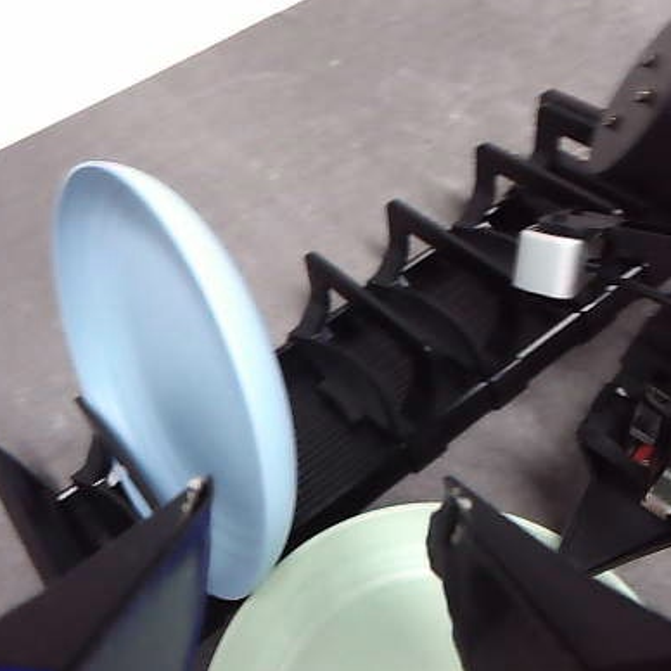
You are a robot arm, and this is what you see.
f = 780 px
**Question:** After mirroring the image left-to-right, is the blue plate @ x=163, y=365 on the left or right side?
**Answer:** right

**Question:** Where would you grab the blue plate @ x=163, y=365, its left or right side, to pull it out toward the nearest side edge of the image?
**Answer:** left

